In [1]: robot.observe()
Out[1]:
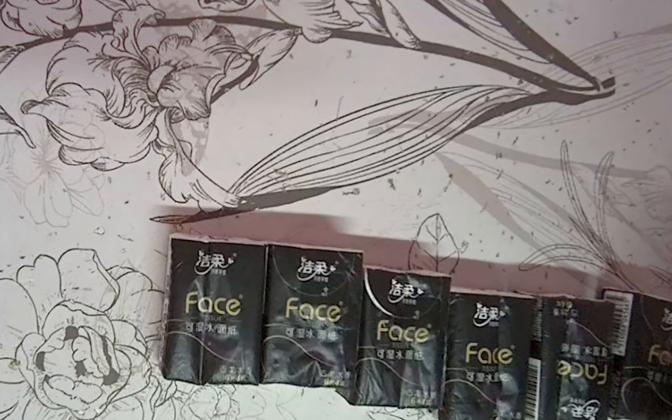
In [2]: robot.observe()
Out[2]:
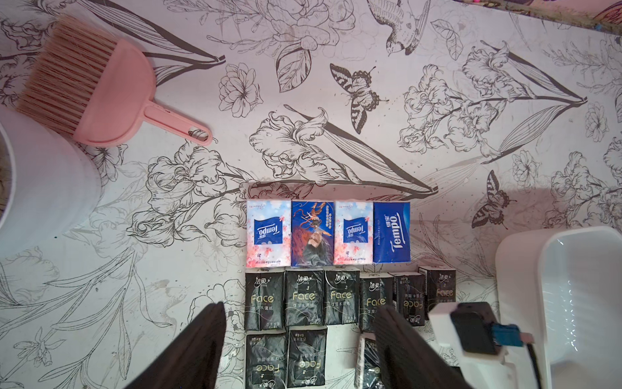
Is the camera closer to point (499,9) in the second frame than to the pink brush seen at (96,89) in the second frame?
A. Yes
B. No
B. No
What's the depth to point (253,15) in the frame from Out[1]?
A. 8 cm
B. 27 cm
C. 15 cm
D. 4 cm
B. 27 cm
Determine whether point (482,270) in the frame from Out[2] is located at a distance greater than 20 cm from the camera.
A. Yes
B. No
A. Yes
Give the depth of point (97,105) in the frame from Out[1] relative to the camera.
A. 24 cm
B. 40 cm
A. 24 cm
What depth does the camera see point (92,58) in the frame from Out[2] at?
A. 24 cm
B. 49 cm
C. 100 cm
A. 24 cm
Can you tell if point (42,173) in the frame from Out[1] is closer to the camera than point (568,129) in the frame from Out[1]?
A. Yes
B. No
A. Yes
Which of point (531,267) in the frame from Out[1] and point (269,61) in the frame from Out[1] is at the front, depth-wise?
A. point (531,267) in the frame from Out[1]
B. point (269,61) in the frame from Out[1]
B. point (269,61) in the frame from Out[1]
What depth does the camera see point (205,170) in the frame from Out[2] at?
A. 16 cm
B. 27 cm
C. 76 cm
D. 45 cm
B. 27 cm
